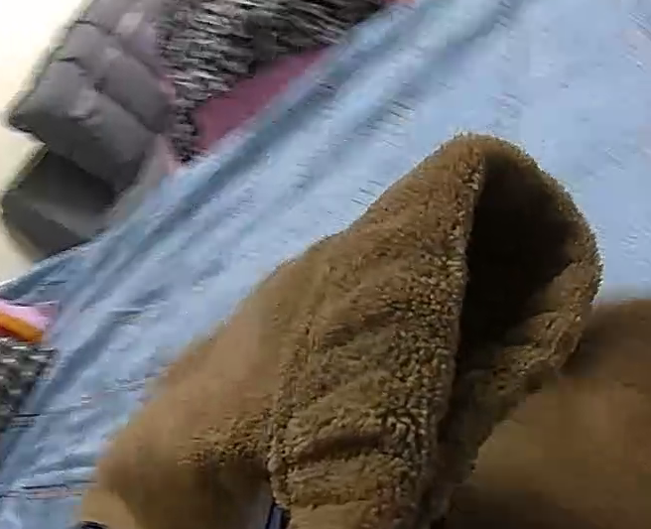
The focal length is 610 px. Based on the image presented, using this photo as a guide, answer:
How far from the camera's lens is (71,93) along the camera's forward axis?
157.0cm

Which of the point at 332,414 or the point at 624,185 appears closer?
the point at 332,414

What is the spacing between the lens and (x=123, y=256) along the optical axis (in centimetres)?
99.8

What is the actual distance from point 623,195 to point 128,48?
1.896 m

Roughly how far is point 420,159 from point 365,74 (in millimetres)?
252

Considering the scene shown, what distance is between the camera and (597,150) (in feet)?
1.169

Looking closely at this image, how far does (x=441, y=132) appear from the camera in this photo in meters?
0.534

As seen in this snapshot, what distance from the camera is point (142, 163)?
5.606 feet

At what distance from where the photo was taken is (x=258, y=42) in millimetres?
1197

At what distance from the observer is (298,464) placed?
0.109m

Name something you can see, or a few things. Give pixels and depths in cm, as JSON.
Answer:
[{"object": "pants", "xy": [382, 391], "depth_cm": 10.7}]

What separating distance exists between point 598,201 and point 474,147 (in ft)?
0.746

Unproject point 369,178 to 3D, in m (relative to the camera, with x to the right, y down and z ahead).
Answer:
(0.041, -0.081, 0.572)

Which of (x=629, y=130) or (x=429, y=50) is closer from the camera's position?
(x=629, y=130)

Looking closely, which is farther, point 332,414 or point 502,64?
point 502,64

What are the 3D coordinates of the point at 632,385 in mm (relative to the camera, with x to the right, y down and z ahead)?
(107, 40, 192)

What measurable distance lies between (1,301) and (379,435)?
4.113 ft

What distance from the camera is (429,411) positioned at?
4.13 inches
